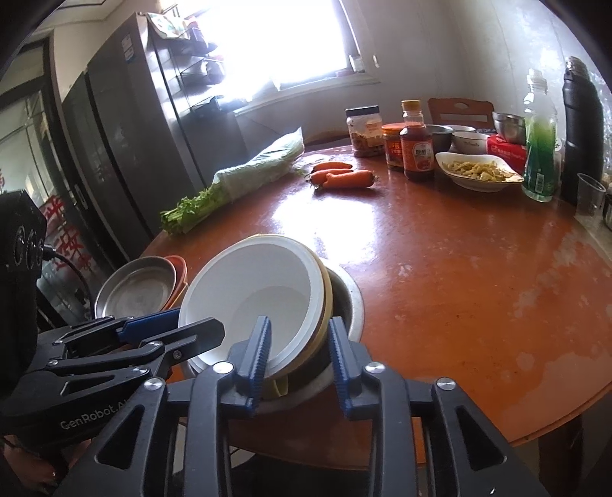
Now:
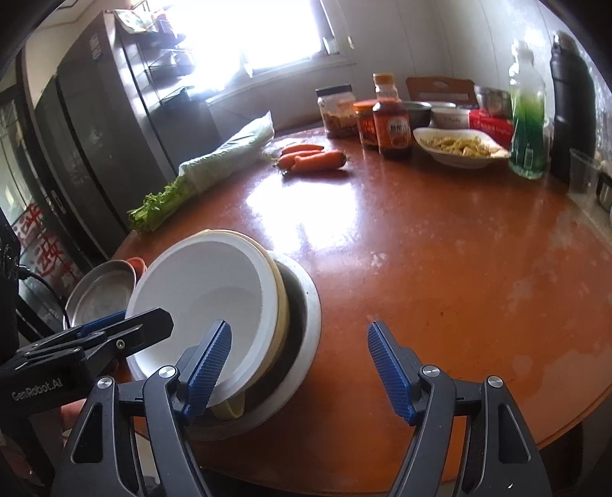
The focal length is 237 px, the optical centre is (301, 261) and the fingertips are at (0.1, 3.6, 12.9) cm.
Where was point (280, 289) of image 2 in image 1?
[327, 287]
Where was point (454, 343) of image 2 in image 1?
[469, 341]
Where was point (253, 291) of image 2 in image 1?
[300, 289]
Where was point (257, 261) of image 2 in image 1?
[308, 262]
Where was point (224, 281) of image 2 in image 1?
[277, 278]
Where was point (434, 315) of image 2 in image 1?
[452, 317]
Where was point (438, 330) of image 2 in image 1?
[455, 329]
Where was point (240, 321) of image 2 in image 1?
[283, 315]
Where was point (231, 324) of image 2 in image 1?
[271, 319]
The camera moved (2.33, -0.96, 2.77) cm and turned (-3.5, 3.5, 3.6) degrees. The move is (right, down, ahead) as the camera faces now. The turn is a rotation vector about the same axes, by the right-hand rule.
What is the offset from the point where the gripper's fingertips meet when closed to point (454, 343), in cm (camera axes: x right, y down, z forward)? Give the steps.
Match in image 1: (469, 341)
Lens distortion: noticeable, but triangulation still works here
Corrected for the turn = (469, 341) rotated by (3.5, -3.5, -3.6) degrees = (450, 313)
Shift in y = 313 - 343 = -30 px
Pixels from centre = 313 - 261 = 52 px
Depth = (focal length · move down - pixels from centre · move ahead) / shift = (237 · (-0.96) - 52 · 2.77) / (-30) = (-227.52 - 144.04) / (-30) = -371.56 / (-30) = 12.4 cm
Right of the camera ≈ 10.0 cm
Down from the camera ≈ 5.4 cm
From the fingertips = (right, down, depth) - fingertips = (10.0, 5.4, 12.4) - (0.1, 3.6, 12.9) = (9.9, 1.8, -0.5) cm
If I closed now, would that point be between the fingertips? no
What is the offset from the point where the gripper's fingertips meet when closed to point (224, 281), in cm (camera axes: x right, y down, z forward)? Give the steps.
Match in image 1: (277, 278)
Lens distortion: too large to triangulate
Estimated depth ≈ 15.8 cm
Right of the camera ≈ -5.4 cm
Down from the camera ≈ 1.4 cm
From the fingertips = (right, down, depth) - fingertips = (-5.4, 1.4, 15.8) - (0.1, 3.6, 12.9) = (-5.5, -2.2, 2.9) cm
If I closed now, would that point be between the fingertips? no
